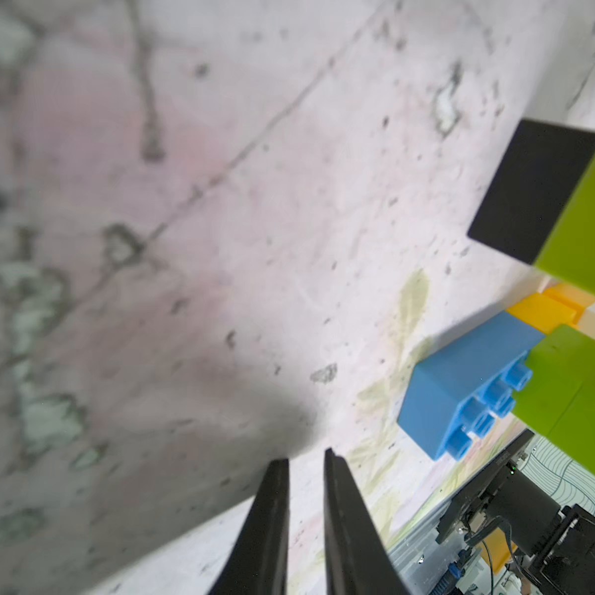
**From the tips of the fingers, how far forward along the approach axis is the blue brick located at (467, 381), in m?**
0.027 meters

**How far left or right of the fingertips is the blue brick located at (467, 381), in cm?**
5.5 centimeters to the right

